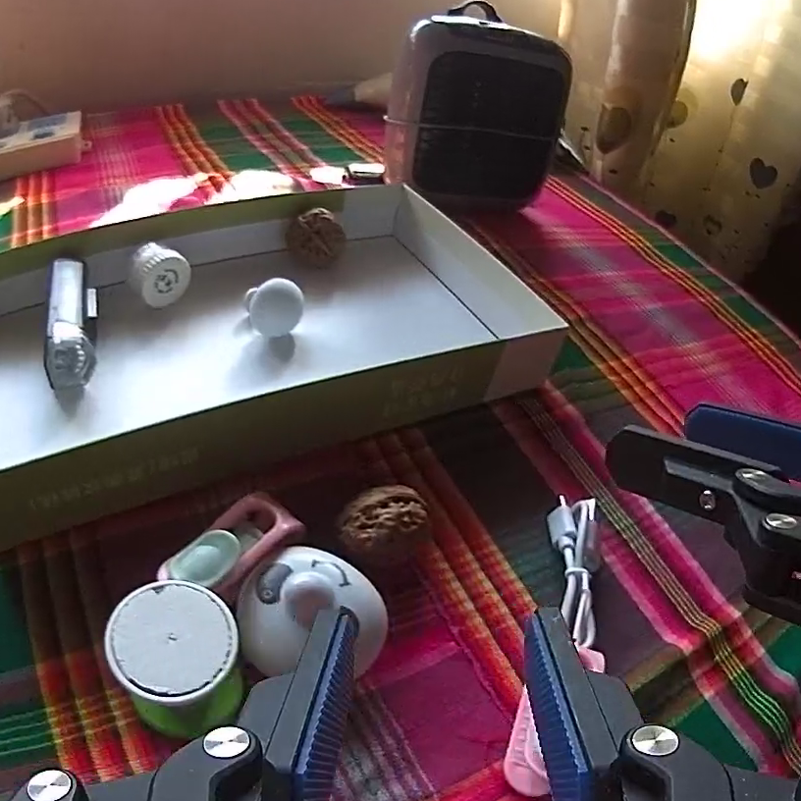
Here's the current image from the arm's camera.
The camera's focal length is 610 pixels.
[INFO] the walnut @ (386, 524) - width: 2.8 cm
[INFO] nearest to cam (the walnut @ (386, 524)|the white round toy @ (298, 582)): the white round toy
